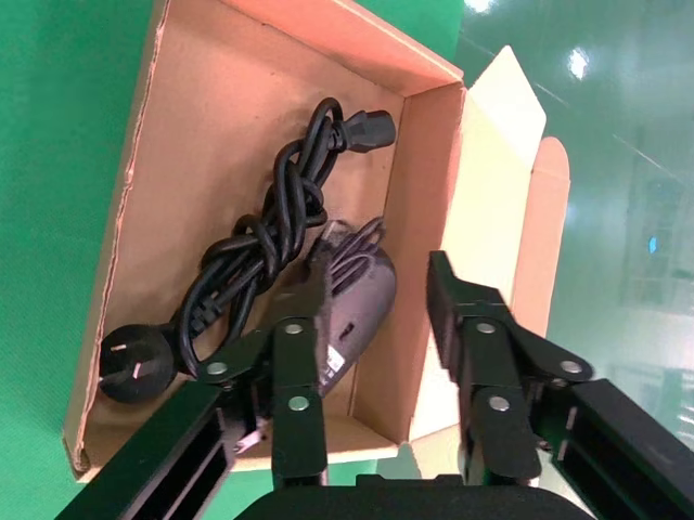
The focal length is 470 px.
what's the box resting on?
A green surface

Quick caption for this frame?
A black robot gripper is positioned over an open cardboard box containing a bundled power cord and a wired mouse.

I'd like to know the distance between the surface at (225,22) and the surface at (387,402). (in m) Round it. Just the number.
0.24

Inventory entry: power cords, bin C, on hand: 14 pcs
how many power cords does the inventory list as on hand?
14 pcs

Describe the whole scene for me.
An open cardboard box sits on a green surface, holding a coiled black power cord and a dark wired mouse with its cable bundled up. A black two-fingered gripper reaches in from the bottom of the frame, with one finger partly covering the mouse. A smooth, shiny green floor shows at the right.

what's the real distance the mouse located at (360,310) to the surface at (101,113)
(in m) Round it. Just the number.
0.18

